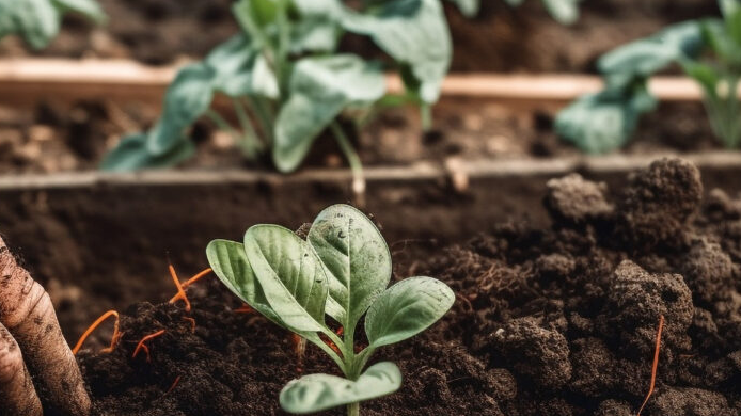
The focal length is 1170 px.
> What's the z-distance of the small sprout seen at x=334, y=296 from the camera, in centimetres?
43.2
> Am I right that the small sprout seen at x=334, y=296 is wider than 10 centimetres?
no
